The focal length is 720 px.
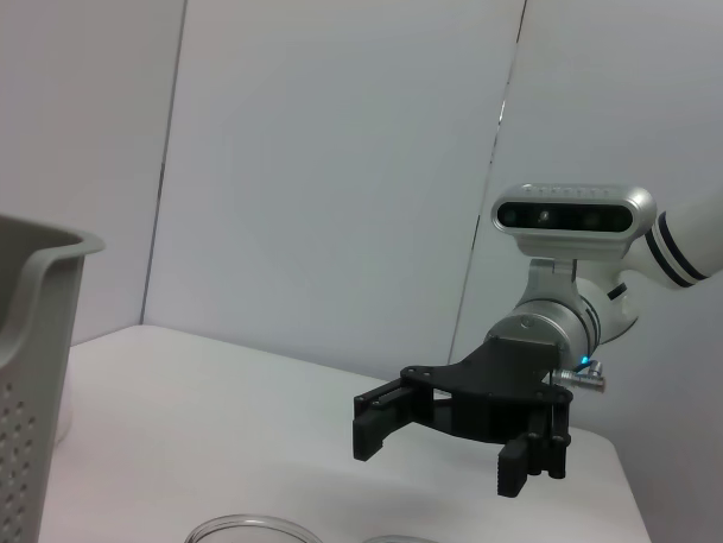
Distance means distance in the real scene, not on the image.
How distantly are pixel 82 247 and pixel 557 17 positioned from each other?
2.180ft

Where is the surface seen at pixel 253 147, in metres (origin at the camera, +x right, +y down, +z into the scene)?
(-0.130, -0.149, 0.871)

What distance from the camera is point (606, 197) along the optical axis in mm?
397

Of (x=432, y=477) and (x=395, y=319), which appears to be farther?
(x=395, y=319)

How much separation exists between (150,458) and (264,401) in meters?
0.18

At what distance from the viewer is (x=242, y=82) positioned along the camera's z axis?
2.815 feet

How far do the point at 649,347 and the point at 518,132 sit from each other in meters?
0.29

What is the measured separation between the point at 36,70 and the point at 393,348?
19.47 inches

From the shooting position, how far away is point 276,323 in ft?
2.97

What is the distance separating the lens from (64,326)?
31.0 centimetres

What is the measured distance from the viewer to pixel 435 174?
852 millimetres

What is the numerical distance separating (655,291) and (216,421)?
51.0 cm

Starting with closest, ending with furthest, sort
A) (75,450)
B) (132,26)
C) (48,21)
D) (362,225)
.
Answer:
1. (75,450)
2. (48,21)
3. (132,26)
4. (362,225)

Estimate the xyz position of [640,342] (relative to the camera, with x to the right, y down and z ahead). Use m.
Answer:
(0.321, 0.082, 0.841)

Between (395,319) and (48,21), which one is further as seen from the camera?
(395,319)

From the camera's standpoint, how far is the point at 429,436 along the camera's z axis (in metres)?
0.72

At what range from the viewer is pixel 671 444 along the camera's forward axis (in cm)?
84.9

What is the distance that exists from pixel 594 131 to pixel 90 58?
538 millimetres

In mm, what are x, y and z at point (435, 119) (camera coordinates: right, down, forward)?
(85, -177, 841)

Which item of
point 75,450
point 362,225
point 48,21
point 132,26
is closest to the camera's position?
point 75,450

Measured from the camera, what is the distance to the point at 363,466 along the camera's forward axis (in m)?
0.62

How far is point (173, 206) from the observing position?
2.940 feet
